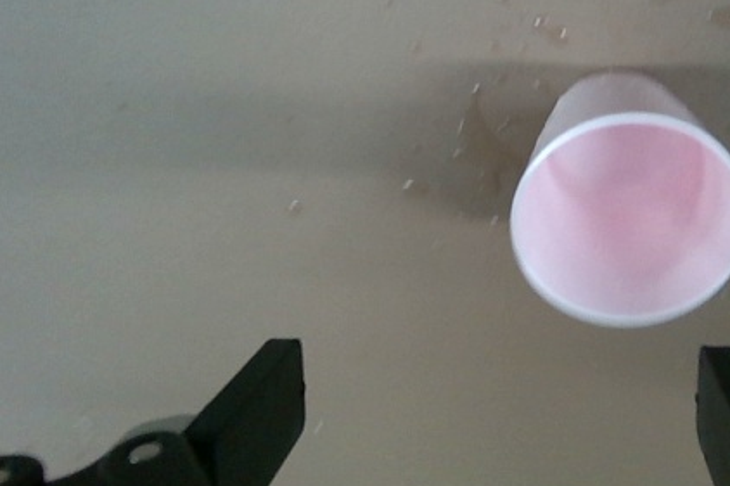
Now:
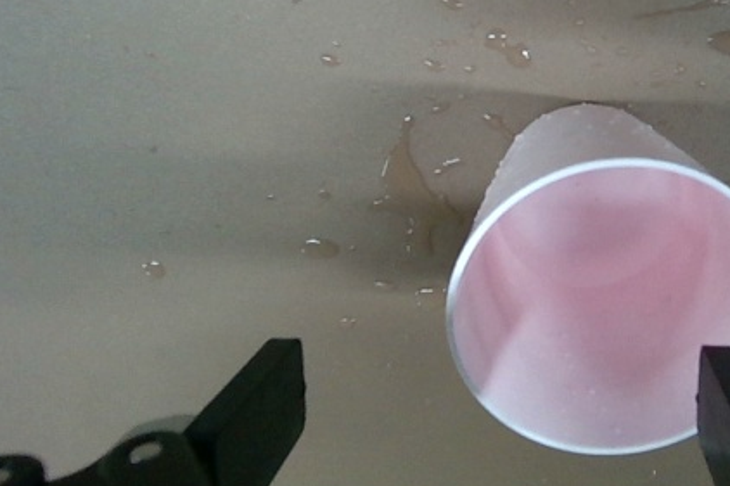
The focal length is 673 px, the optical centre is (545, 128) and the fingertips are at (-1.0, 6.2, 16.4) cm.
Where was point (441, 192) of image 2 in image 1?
[505, 143]
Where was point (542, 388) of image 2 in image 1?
[581, 279]
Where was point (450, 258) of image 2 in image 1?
[513, 194]
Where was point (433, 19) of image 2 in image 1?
[492, 12]
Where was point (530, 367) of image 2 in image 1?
[572, 265]
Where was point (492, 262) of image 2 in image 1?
[542, 191]
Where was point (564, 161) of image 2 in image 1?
[590, 118]
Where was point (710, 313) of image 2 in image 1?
[705, 228]
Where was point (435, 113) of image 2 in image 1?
[497, 83]
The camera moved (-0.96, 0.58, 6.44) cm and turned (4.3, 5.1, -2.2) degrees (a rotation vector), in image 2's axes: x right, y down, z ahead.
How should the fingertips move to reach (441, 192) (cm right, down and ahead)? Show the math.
Same point in image 1: (505, 143)
Lens distortion: small
With the camera's turn undone = (505, 143) rotated by (-4.3, -5.1, 2.2) degrees = (443, 191)
Disparity in x = 443 − 441 = 2 px, too small to triangulate
Depth ≈ 23.0 cm
Right of the camera = (x − centre x) × depth / focal length = (441 − 545) × 23.0 / 673 = -3.6 cm
Down from the camera = (y − centre y) × depth / focal length = (192 − 128) × 23.0 / 673 = 2.2 cm
From the fingertips = (right, down, depth) − fingertips = (-3.6, 2.2, 23.0) − (-1.0, 6.2, 16.4) = (-2.6, -4.0, 6.6) cm
Would the fingertips close on that exact spot? no
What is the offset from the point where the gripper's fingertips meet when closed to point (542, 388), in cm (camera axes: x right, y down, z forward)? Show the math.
Same point in image 1: (581, 279)
Lens distortion: small
With the camera's turn undone = (581, 279) rotated by (-4.3, -5.1, 2.2) degrees = (514, 333)
Disparity in y = 333 − 388 = -55 px
Pixels from centre = 333 − 128 = 205 px
Depth = (focal length × move down − pixels from centre × move ahead) / disparity = (673 × 0.58 − 205 × 6.44) / (-55) = (390.34 − 1320.2) / (-55) = -929.86 / (-55) = 16.9 cm
Right of the camera = (x − centre x) × depth / focal length = (542 − 545) × 16.9 / 673 = -0.1 cm
Down from the camera = (y − centre y) × depth / focal length = (388 − 128) × 16.9 / 673 = 6.5 cm
From the fingertips = (right, down, depth) − fingertips = (-0.1, 6.5, 16.9) − (-1.0, 6.2, 16.4) = (0.9, 0.3, 0.5) cm
Would the fingertips close on that exact spot? yes
